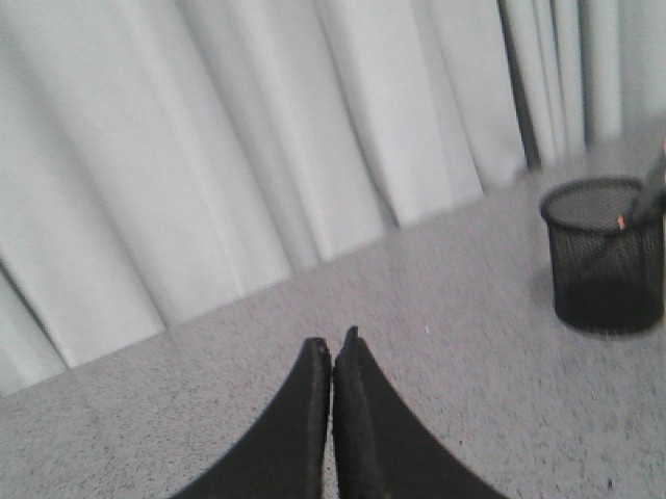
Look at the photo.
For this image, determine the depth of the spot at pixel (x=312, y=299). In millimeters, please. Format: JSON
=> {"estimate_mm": 558}
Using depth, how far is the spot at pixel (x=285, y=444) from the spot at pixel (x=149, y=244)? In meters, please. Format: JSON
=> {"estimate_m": 0.533}
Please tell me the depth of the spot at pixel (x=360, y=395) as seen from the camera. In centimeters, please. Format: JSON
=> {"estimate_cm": 8.6}
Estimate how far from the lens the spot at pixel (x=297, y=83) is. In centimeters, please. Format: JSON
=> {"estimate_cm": 54.3}
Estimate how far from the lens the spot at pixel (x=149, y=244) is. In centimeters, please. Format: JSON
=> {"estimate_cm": 56.8}
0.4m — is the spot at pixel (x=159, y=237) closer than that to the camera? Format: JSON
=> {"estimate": false}
